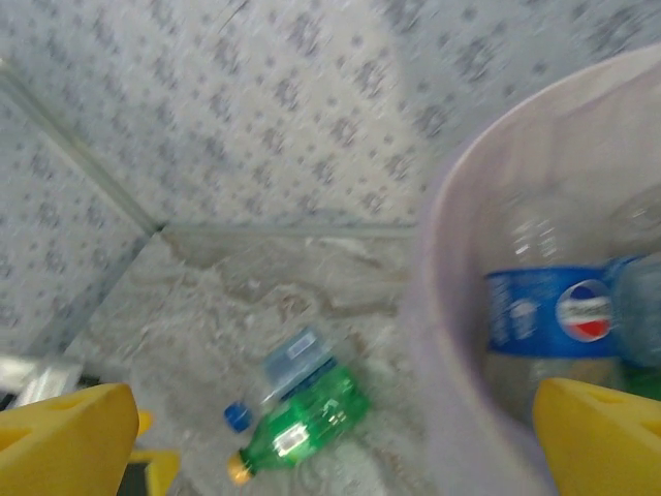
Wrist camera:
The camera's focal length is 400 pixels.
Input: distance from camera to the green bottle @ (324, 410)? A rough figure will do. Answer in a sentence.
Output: The camera sees the green bottle @ (324, 410) at a depth of 41 cm.
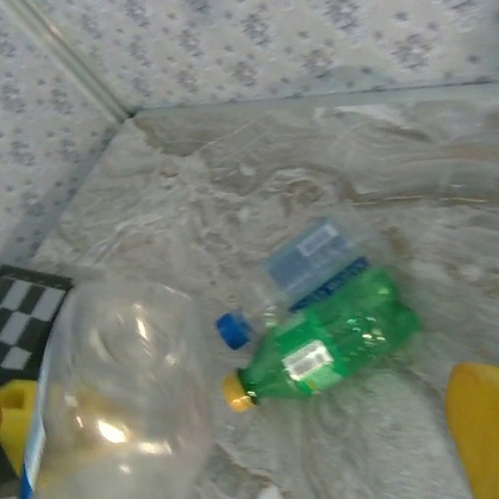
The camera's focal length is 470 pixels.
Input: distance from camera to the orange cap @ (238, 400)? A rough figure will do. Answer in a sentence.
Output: The camera sees the orange cap @ (238, 400) at a depth of 37 cm.
